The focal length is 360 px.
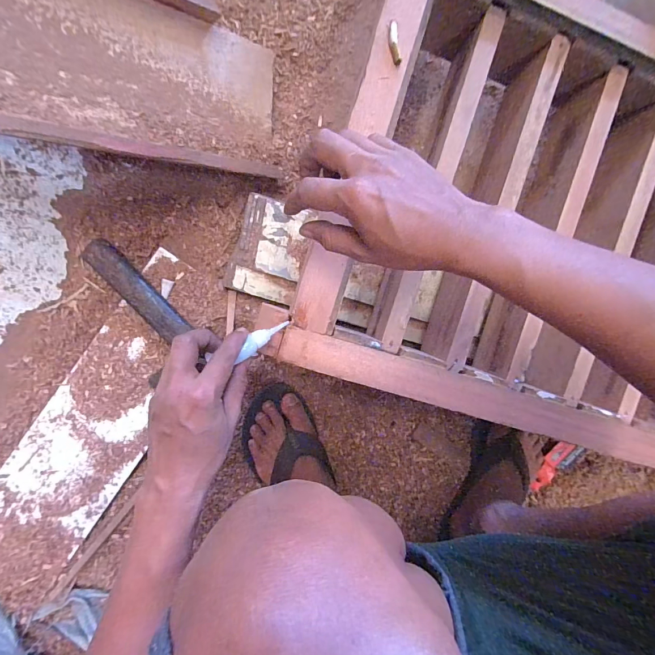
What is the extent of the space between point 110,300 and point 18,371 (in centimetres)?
15.0

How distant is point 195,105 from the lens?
17.18 inches

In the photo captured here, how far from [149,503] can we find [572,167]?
0.575 meters

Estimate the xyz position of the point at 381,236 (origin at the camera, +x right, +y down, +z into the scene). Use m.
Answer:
(0.037, -0.063, 0.250)

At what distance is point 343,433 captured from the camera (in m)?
0.568

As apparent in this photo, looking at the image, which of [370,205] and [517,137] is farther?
[517,137]

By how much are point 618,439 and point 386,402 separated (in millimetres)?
298

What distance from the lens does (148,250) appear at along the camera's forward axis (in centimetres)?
52.2

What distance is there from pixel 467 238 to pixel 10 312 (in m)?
0.558

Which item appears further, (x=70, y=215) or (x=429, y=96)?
(x=429, y=96)

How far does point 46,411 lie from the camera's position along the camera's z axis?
503 mm

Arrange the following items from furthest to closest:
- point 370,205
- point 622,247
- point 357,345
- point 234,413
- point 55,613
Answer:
1. point 55,613
2. point 622,247
3. point 357,345
4. point 234,413
5. point 370,205

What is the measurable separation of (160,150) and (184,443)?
31.8 centimetres

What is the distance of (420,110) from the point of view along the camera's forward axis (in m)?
0.569

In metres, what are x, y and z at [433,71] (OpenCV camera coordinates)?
(0.165, -0.400, 0.564)

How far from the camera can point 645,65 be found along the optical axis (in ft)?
1.374

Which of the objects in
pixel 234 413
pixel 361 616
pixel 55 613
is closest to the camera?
pixel 361 616

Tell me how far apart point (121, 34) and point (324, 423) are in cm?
53.5

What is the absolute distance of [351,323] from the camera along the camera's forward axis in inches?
20.59

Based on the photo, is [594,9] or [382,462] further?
[382,462]

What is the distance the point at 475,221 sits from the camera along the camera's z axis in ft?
0.787

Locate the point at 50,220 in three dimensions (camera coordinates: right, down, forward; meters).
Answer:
(-0.364, -0.141, 0.476)

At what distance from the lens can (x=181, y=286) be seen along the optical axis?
0.510 m
